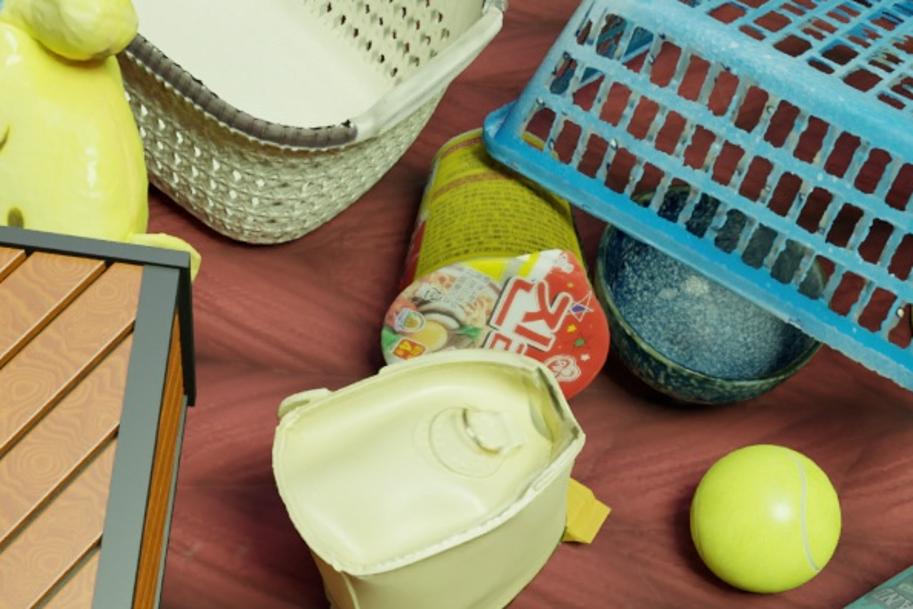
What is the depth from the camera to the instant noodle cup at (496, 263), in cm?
65.5
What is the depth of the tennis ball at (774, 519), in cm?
62.2
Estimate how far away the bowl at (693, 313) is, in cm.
67.7
